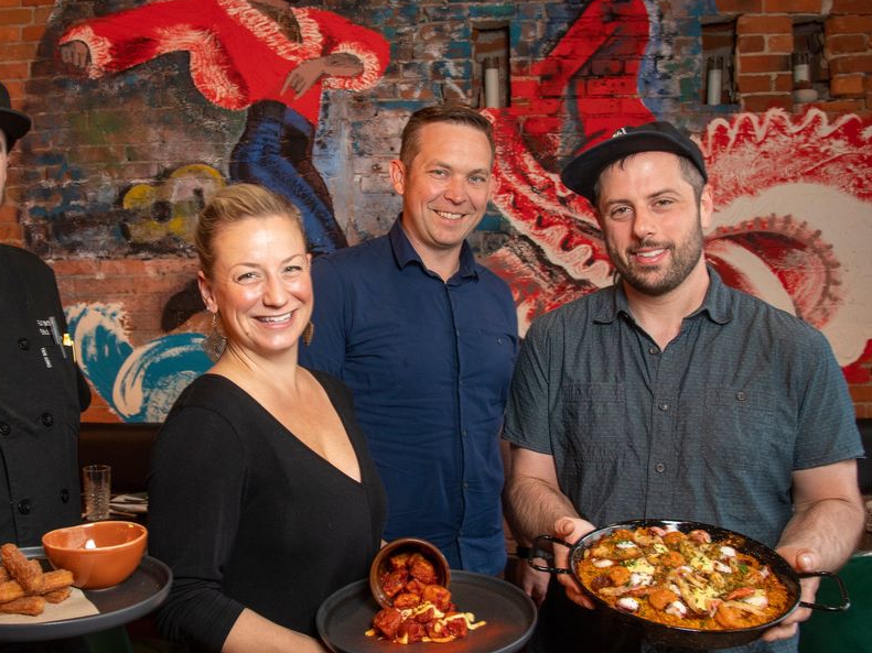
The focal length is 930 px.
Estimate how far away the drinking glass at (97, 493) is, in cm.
338.3
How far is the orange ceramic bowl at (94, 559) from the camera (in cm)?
154.4
